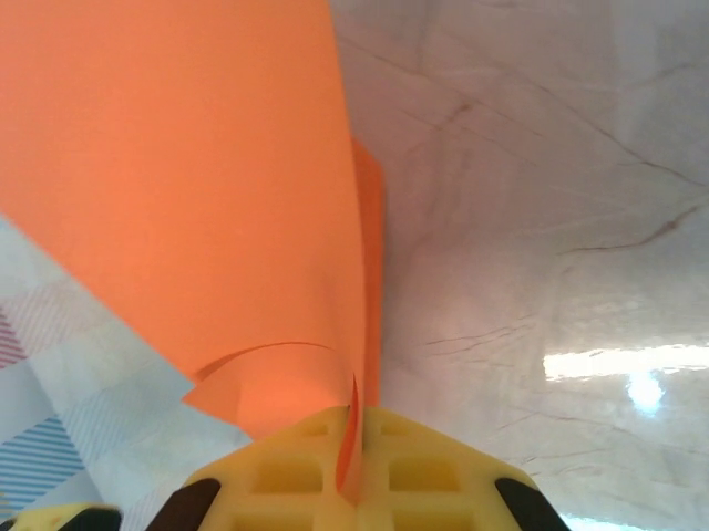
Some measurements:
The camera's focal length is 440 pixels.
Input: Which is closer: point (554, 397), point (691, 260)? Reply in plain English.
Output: Measured from the camera, the closer of point (554, 397) and point (691, 260) is point (691, 260).
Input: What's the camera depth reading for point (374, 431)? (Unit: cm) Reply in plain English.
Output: The range from the camera to point (374, 431) is 7.8cm.
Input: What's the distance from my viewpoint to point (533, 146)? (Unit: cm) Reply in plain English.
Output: In camera coordinates, point (533, 146) has a depth of 10.5cm.
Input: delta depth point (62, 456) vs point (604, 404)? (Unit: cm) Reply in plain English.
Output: The depth of point (62, 456) exceeds that of point (604, 404) by 46.5cm.
